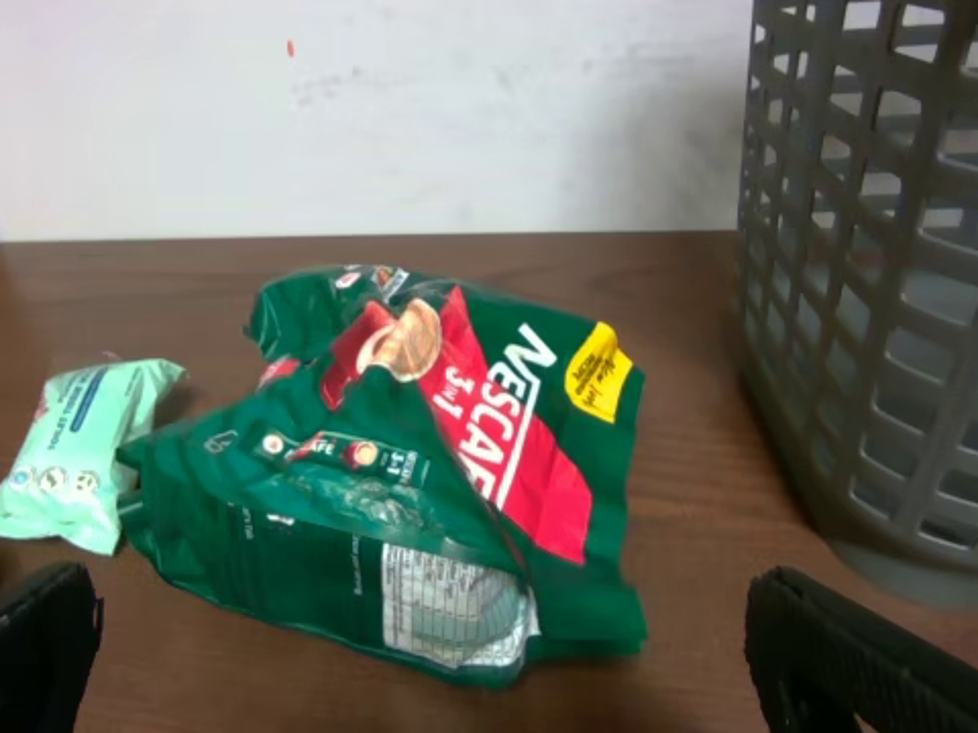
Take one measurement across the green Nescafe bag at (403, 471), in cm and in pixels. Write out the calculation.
Real size ≈ 17.8 cm
Edge pixels: (352, 647), (458, 283)
Apparent size = √((458 − 352)² + (647 − 283)²) = 379 px
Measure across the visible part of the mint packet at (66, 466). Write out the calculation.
Real size ≈ 9.9 cm
Edge pixels: (39, 536), (108, 364)
Apparent size = √((108 − 39)² + (536 − 364)²) = 185 px
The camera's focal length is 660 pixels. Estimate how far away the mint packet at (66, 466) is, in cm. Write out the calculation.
Depth = focal length × real size / apparent size = 660 × 9.9 / 185 = 35.3 cm
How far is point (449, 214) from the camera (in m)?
0.613
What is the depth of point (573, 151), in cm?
56.8
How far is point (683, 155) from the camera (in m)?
0.559
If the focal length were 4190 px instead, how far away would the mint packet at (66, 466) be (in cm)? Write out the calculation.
Depth = focal length × real size / apparent size = 4190 × 9.9 / 185 = 224.2 cm
